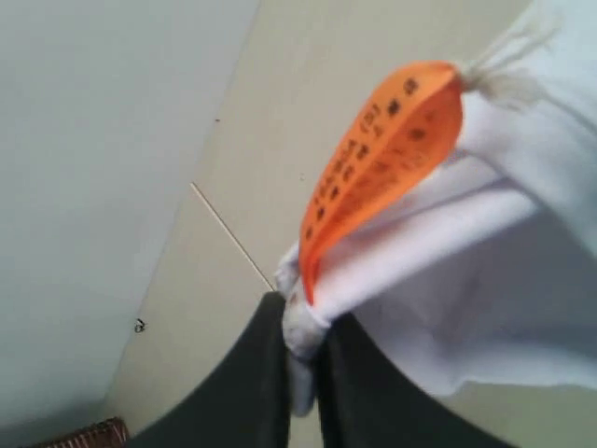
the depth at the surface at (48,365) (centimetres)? 85.0
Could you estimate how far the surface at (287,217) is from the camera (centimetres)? 62.9
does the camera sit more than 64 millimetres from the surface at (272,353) yes
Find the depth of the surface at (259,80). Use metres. 0.661
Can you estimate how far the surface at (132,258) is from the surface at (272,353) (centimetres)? 78.4
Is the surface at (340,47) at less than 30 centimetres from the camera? no
